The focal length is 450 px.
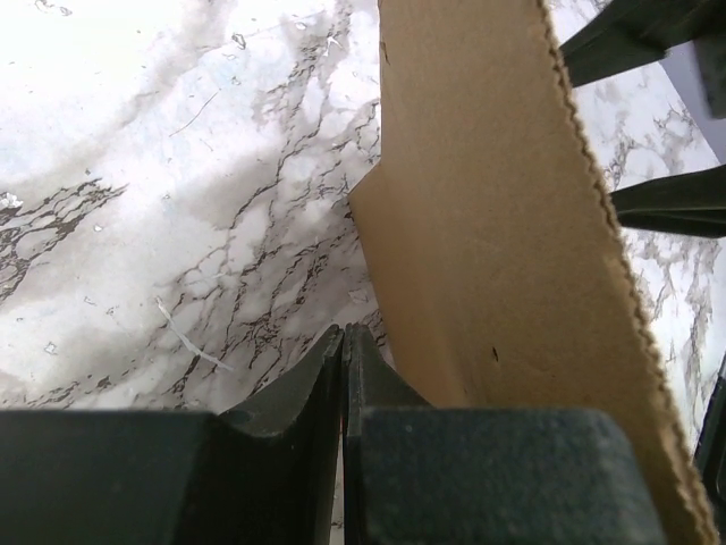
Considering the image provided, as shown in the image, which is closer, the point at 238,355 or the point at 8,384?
the point at 8,384

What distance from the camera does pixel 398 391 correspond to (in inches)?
3.49

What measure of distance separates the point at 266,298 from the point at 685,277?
0.397 metres

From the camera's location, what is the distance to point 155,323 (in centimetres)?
17.7

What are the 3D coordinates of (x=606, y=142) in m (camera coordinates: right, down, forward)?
(0.212, -0.121, 0.391)

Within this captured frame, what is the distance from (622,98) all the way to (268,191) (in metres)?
0.386

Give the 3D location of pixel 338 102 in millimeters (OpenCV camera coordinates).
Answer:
(-16, -99, 250)

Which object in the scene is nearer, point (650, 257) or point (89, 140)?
point (89, 140)

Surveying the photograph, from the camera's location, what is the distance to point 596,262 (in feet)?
0.204

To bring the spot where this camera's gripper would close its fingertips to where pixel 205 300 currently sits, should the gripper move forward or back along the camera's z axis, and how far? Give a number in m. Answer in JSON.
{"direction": "forward", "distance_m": 0.040}

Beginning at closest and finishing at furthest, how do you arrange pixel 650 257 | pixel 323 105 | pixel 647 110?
pixel 323 105 → pixel 650 257 → pixel 647 110

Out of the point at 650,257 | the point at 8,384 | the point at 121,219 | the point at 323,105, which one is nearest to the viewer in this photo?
the point at 8,384

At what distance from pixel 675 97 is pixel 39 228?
0.599 meters

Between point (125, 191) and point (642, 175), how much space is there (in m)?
0.427

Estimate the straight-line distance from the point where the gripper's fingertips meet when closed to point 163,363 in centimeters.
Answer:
8.0

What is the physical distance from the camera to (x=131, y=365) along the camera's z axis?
0.170 m

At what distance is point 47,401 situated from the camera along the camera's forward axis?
0.154 meters

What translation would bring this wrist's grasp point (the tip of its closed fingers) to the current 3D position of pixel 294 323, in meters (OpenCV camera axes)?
(-0.027, 0.002, 0.058)

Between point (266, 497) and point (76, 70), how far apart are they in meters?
0.205

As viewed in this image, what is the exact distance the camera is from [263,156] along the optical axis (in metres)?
0.219

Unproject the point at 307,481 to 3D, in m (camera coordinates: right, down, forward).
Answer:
(-0.009, 0.031, 0.068)

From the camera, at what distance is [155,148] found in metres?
0.193

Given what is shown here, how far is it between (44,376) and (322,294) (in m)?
0.114

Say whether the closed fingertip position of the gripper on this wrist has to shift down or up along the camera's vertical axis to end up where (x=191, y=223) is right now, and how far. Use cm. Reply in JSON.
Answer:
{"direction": "up", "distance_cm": 4.3}

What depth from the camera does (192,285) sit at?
0.188 meters

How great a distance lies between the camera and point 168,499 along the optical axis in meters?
0.030

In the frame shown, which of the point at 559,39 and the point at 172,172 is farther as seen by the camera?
the point at 559,39
